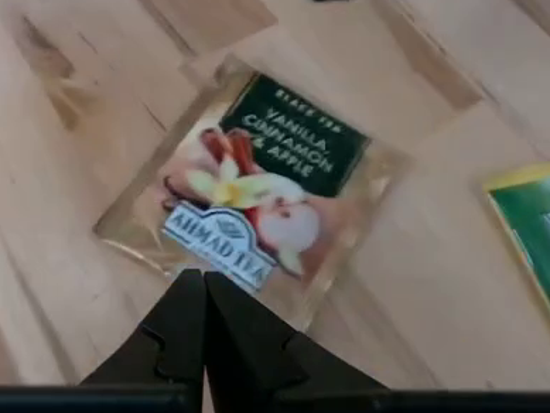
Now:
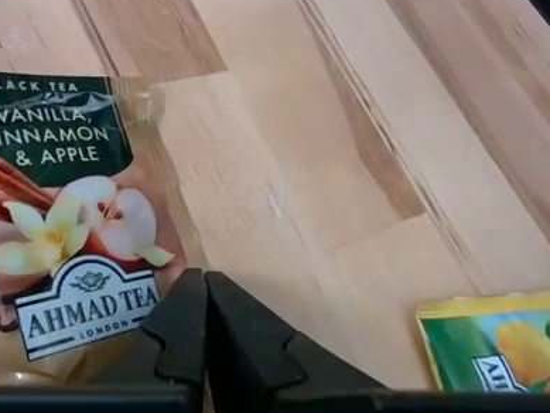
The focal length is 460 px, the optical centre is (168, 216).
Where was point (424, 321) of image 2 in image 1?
[492, 192]
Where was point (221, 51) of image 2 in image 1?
[270, 8]
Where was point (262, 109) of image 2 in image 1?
[314, 47]
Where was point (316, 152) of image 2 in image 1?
[368, 71]
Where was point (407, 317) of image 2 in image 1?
[476, 189]
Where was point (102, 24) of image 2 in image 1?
[168, 12]
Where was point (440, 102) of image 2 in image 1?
out of view
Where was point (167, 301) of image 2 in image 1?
on the gripper
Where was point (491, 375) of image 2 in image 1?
out of view
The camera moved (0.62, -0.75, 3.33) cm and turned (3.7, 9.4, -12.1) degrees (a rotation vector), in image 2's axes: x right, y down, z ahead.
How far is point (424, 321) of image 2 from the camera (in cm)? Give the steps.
In image 1: (492, 192)
Lens distortion: small
With the camera's turn undone = (492, 192) rotated by (-3.7, -9.4, 12.1) degrees = (386, 277)
Shift in y = 277 − 321 = -44 px
Pixels from centre = 277 − 216 = 61 px
Depth = (focal length × move down − pixels from centre × move ahead) ÷ shift = (460 × (-0.75) − 61 × 3.33) ÷ (-44) = (-345 − 203.13) ÷ (-44) = -548.13 ÷ (-44) = 12.5 cm
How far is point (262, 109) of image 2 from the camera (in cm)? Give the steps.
In image 1: (314, 47)
Lens distortion: small
With the camera's turn undone = (314, 47) rotated by (-3.7, -9.4, 12.1) degrees = (260, 110)
Shift in x = 260 − 262 = -2 px, too small to triangulate
Depth ≈ 13.8 cm
